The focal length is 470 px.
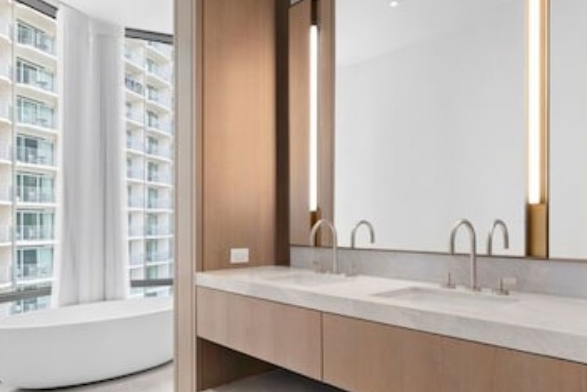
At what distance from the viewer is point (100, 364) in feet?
10.3

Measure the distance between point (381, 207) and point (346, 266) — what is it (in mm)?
376

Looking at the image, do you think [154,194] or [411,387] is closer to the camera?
[411,387]

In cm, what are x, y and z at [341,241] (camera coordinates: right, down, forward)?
(25, 24, 248)

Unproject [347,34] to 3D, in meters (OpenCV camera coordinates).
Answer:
(0.28, -0.83, 2.49)

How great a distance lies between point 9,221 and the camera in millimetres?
3439

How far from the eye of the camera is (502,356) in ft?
3.95

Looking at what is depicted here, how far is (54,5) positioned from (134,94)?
91 centimetres

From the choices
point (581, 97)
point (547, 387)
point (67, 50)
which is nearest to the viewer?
point (547, 387)

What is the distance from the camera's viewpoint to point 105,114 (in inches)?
157

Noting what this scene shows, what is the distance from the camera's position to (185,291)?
97.7 inches

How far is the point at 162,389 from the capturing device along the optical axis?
310cm

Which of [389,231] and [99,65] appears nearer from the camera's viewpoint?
[389,231]

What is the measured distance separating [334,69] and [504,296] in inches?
56.8

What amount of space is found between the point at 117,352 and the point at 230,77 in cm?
205

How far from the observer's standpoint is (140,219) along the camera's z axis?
14.1 feet

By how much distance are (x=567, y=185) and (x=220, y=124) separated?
162 centimetres

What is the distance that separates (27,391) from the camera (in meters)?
3.06

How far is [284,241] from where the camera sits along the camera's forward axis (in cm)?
278

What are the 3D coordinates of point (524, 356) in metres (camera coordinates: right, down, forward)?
(0.58, 0.40, 1.17)

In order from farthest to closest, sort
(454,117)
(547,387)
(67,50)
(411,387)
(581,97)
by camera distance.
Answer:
1. (67,50)
2. (454,117)
3. (581,97)
4. (411,387)
5. (547,387)

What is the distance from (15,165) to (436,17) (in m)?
3.07

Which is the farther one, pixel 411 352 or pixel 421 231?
pixel 421 231
